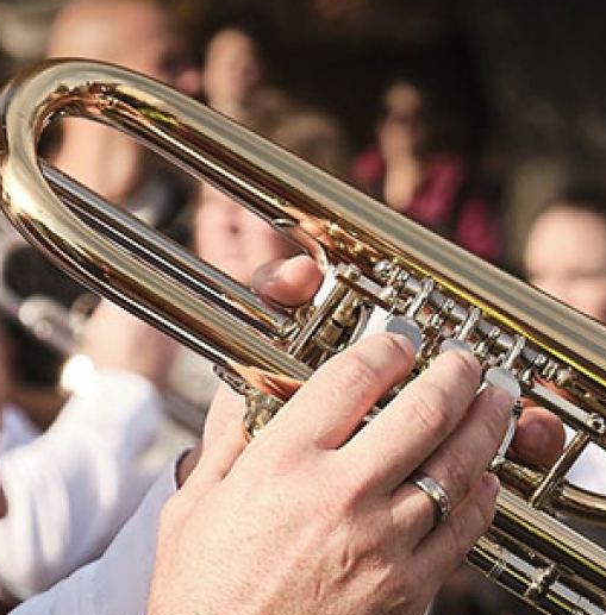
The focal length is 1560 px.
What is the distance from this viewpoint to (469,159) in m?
6.25

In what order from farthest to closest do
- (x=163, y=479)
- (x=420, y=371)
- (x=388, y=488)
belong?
(x=163, y=479), (x=420, y=371), (x=388, y=488)

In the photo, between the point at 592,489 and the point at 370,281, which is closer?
the point at 370,281

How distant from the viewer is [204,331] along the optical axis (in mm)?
1732

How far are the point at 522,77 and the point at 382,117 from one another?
1.24m

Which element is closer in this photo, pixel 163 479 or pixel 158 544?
pixel 158 544

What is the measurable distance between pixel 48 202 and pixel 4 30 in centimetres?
565

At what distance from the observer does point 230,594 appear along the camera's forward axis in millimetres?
1438

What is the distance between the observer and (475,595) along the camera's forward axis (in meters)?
3.54

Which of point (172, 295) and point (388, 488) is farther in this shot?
point (172, 295)

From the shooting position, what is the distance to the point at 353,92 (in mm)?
6892

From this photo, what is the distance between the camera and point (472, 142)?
6656 mm

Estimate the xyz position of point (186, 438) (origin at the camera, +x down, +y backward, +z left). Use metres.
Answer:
(0.30, -3.61, 0.27)

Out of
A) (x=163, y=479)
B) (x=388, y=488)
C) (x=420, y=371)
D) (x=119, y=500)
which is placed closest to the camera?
(x=388, y=488)

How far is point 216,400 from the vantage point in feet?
6.18

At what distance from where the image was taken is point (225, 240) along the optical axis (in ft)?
10.6

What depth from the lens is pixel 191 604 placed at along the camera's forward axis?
1453 millimetres

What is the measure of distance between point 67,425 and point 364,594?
202 centimetres

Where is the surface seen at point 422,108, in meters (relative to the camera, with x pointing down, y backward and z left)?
(-0.73, -5.73, -0.44)

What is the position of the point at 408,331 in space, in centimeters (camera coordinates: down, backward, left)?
(3, -168, -11)

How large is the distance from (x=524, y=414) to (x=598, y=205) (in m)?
2.17

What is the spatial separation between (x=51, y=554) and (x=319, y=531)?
5.91 ft

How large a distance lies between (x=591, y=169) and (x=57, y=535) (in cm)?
380
